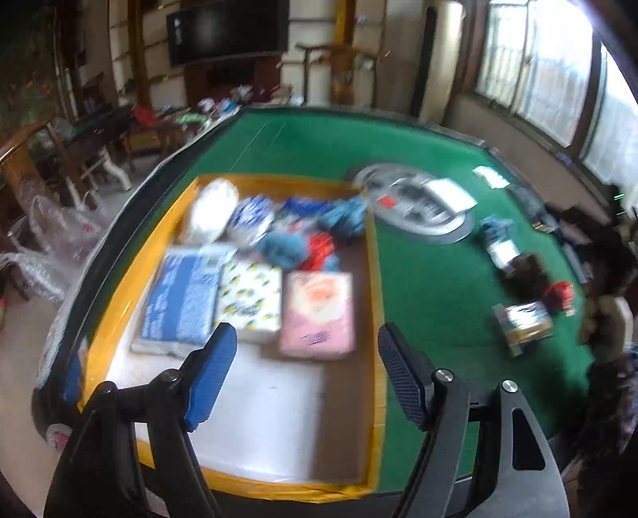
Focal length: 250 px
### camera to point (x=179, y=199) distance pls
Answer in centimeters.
26.3 cm

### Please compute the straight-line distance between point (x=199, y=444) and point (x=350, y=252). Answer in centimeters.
23.0 cm

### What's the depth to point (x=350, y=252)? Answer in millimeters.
259 mm

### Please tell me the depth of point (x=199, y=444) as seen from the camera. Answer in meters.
0.134 m

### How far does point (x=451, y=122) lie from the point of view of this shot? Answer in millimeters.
1623 mm

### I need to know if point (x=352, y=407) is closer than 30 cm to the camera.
Yep

